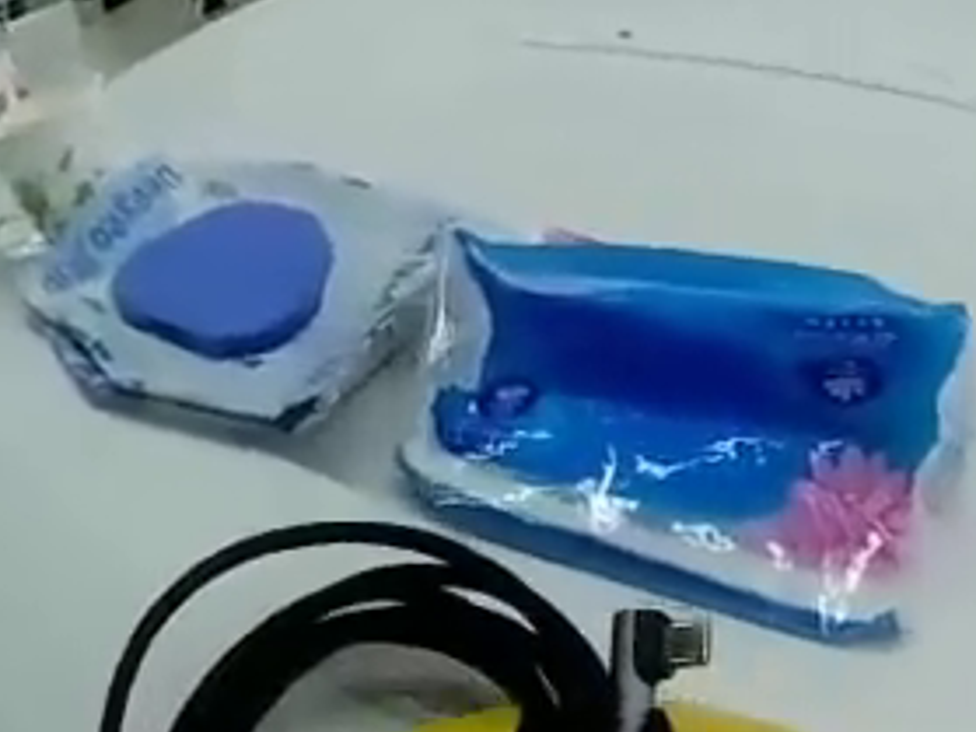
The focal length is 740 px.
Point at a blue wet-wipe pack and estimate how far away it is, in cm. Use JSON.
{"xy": [694, 422], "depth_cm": 18.0}
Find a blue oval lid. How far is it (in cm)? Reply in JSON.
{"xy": [236, 278], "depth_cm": 24.7}
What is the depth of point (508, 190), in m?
0.30
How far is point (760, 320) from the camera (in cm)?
16.7
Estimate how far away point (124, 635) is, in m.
0.16
